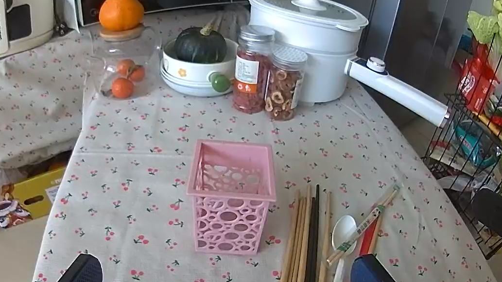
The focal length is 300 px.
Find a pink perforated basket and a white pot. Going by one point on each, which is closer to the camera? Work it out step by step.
Pink perforated basket: pixel (227, 215), depth ≈ 27.7 cm
White pot: pixel (324, 28), depth ≈ 43.1 cm
Compare the depths: 27.7 < 43.1
Answer: pink perforated basket
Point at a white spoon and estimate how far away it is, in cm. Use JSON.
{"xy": [343, 230], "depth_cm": 35.0}
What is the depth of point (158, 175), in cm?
39.8
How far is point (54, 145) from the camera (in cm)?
62.9
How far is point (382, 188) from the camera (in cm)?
41.0
